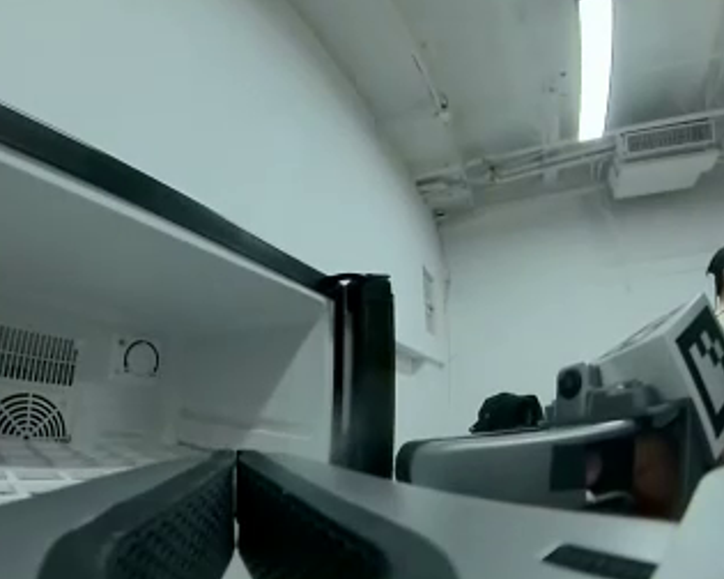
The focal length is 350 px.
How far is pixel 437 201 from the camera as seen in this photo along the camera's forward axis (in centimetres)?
354.5

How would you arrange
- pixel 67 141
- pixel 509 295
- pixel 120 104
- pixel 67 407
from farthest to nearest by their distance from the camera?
pixel 509 295, pixel 120 104, pixel 67 407, pixel 67 141

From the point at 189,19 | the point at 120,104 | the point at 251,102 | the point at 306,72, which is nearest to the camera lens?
the point at 120,104

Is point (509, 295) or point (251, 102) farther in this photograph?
point (509, 295)

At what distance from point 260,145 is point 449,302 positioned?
9.739ft

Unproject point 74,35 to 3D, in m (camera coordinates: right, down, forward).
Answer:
(-0.580, -0.588, 0.478)

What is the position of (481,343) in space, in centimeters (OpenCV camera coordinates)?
(115.3, 50.8, 348.6)

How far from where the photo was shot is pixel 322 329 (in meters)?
0.308

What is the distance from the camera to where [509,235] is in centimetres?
367.1

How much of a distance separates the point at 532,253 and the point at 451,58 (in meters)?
2.022

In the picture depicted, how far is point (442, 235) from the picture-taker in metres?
3.977

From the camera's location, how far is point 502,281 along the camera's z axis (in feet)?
11.738

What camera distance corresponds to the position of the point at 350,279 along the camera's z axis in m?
0.322

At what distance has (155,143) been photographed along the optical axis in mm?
684

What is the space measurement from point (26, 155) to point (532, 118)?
339.0cm

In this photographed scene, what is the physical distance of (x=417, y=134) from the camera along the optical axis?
8.813 feet

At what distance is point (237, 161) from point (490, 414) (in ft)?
5.614

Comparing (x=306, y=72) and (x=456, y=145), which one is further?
(x=456, y=145)

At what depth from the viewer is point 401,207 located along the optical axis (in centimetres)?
265.1

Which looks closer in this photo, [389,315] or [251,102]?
[389,315]

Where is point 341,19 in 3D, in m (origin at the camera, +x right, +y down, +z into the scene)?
(-0.008, -1.512, 1.711)

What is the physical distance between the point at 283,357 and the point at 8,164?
265mm

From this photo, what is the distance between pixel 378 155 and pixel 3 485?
2499 millimetres
